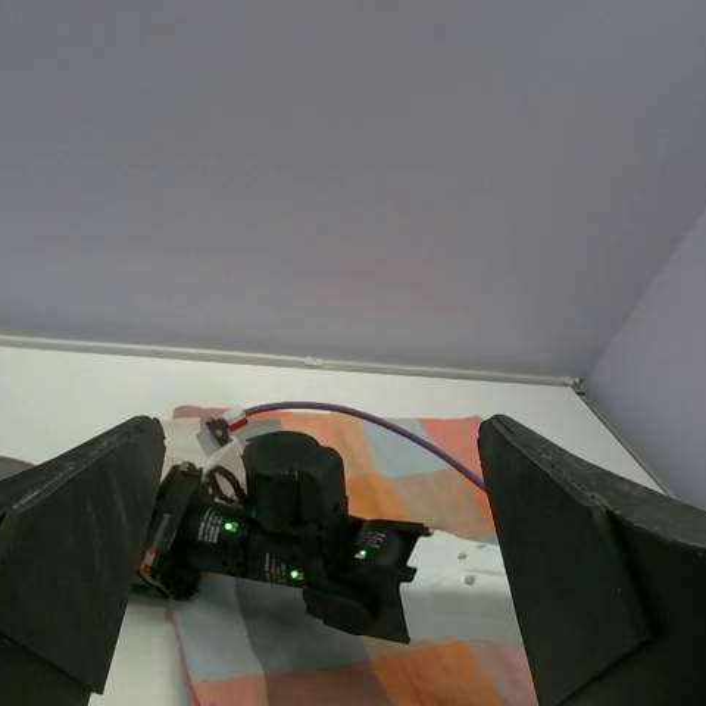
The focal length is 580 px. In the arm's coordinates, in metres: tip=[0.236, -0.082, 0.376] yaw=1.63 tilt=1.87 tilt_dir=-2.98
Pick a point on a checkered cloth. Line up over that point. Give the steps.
Checkered cloth: pixel (256, 650)
Spot straight below the gripper: below the image
Offset right in the image ≈ 0.045 m
Offset up in the image ≈ 0.149 m
Image right, in the arm's axes = (cos(yaw), sin(yaw)) = (cos(1.63), sin(1.63)) = (-0.059, 0.998)
Image up, in the arm's axes = (-sin(yaw), cos(yaw)) = (-0.998, -0.059)
Move = offset right × image right + offset up × image up = 0.045 × (-0.059, 0.998) + 0.149 × (-0.998, -0.059) = (-0.151, 0.036) m
Target = tip + move = (0.236, -0.082) + (-0.151, 0.036) = (0.085, -0.046) m
Distance to move = √((-0.151)² + 0.036²) = 0.155 m
Lined up to begin with (within 0.02 m)? 0.155 ≥ 0.02, so no
